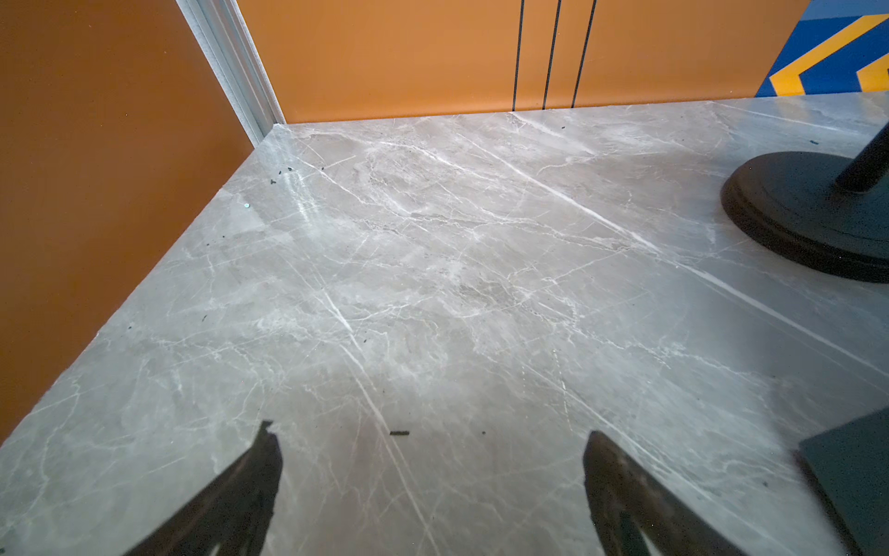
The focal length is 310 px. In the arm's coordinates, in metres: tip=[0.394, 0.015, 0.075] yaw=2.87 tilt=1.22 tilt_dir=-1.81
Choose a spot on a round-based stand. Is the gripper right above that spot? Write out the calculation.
Round-based stand: pixel (801, 226)
Where the gripper would land: (446, 491)
Offset right in the picture ≈ 0.228 m
Offset up in the picture ≈ 0.126 m
Picture right, in the arm's axes = (cos(yaw), sin(yaw)) = (cos(2.87), sin(2.87)) = (-0.963, 0.268)
Picture up, in the arm's axes = (-sin(yaw), cos(yaw)) = (-0.268, -0.963)
Move = offset right × picture right + offset up × picture up = 0.228 × (-0.963, 0.268) + 0.126 × (-0.268, -0.963) = (-0.253, -0.060) m
Target = tip + move = (0.394, 0.015) + (-0.253, -0.060) = (0.141, -0.045) m
Distance to move = √((-0.253)² + (-0.060)²) = 0.260 m
Lined up (within 0.02 m)? 0.260 ≥ 0.02, so no
